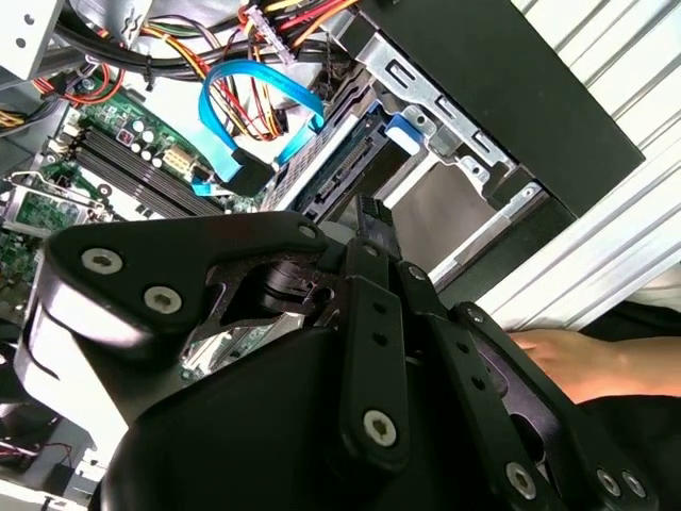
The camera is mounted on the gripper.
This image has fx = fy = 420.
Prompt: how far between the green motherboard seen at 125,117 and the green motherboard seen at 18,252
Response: Approximately 17.7 centimeters.

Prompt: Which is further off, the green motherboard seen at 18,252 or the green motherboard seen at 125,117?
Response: The green motherboard seen at 18,252.

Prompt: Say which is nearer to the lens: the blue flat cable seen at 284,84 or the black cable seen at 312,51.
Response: The blue flat cable.

